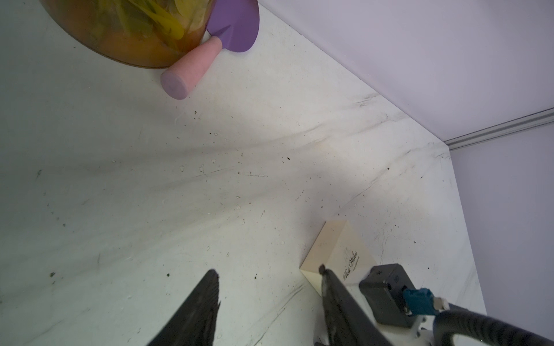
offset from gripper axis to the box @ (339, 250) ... Right by 8.0 centimeters, then down by 9.8 centimeters
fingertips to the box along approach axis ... 10.6 centimeters
